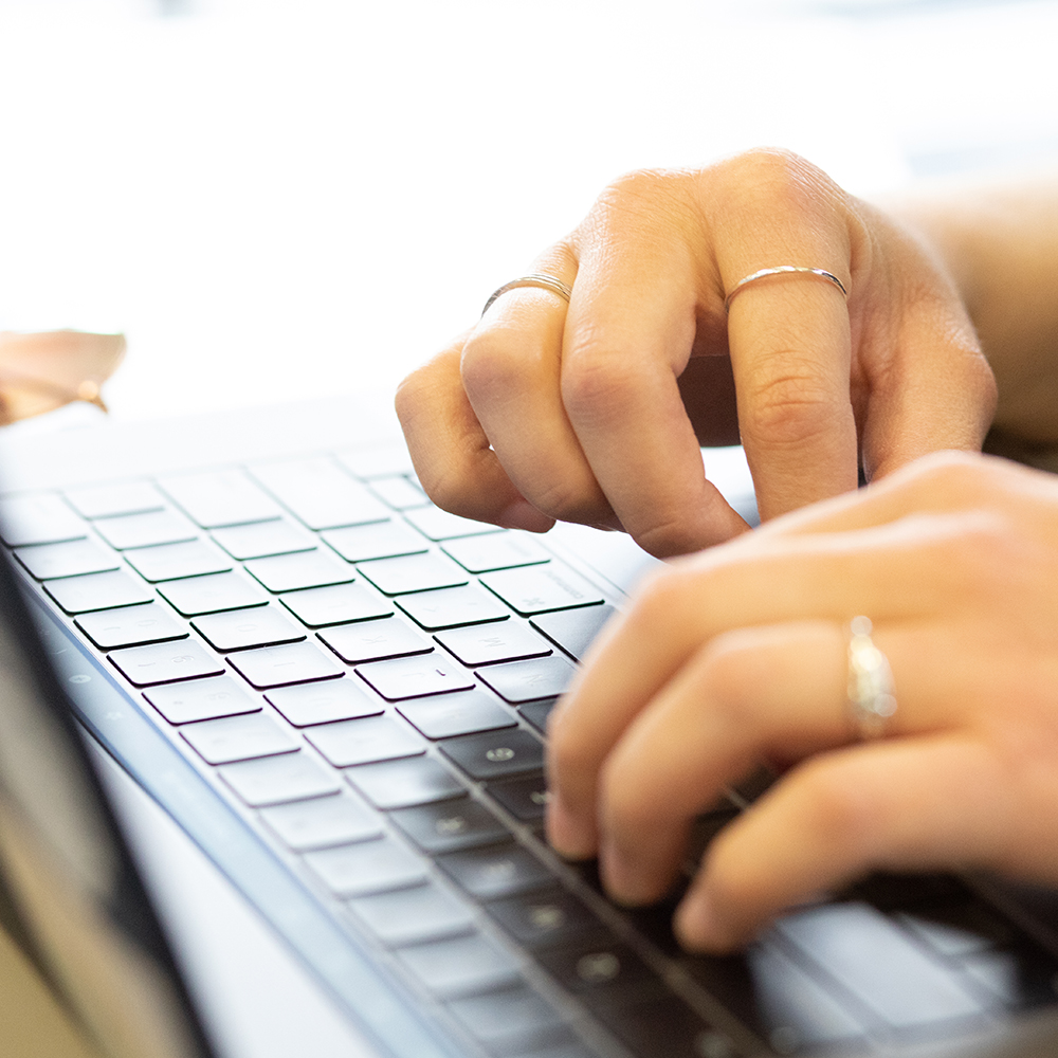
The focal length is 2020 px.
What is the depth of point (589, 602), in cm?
35.3
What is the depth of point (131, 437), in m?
0.419
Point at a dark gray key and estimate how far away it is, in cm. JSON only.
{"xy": [886, 967], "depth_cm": 25.9}
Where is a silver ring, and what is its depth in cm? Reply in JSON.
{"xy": [783, 272], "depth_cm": 34.1}
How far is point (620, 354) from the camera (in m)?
0.328
